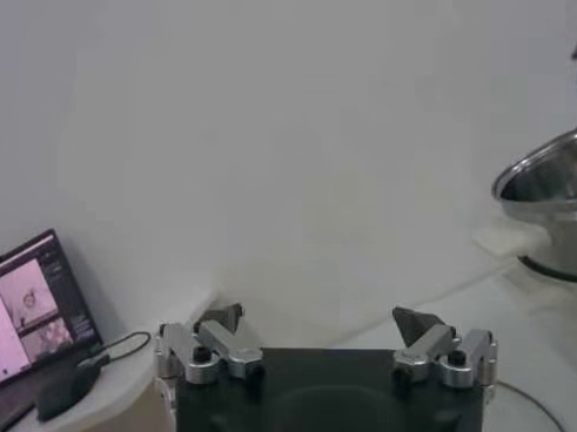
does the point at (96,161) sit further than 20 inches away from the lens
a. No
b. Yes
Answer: b
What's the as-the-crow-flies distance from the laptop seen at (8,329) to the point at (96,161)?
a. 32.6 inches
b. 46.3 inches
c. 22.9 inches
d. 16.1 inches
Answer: d
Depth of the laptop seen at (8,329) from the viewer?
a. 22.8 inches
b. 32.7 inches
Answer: b
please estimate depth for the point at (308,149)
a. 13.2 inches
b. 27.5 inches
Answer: b
